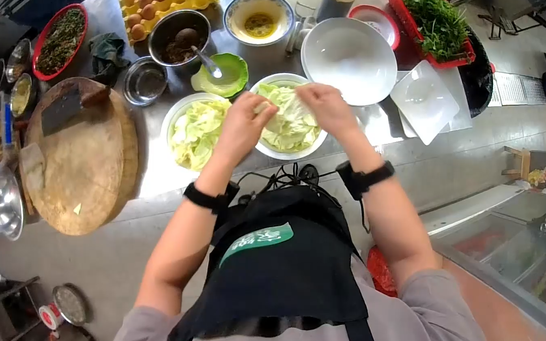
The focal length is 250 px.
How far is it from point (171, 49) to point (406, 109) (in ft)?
2.109

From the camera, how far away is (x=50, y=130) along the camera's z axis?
1.759 feet

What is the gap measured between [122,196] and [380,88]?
73.0cm

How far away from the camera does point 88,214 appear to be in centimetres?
54.0

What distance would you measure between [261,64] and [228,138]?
1.204ft

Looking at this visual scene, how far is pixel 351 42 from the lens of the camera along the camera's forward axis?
21.88 inches

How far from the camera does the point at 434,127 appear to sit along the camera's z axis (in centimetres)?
58.8

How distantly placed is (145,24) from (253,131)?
1.747ft

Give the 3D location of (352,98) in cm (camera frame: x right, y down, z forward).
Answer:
(19.4, -17.5, 56.3)

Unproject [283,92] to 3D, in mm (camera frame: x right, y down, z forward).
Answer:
(25, -177, 548)

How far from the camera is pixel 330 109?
379 mm

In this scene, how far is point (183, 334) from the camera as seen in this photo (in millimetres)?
199

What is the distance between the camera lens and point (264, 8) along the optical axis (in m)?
0.578

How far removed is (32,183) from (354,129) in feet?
3.024

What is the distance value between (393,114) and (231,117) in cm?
49.4

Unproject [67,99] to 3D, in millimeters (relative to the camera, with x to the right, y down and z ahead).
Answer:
(-579, -223, 516)

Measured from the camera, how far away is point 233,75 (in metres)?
0.584

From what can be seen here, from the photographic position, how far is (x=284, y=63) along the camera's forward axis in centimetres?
63.0
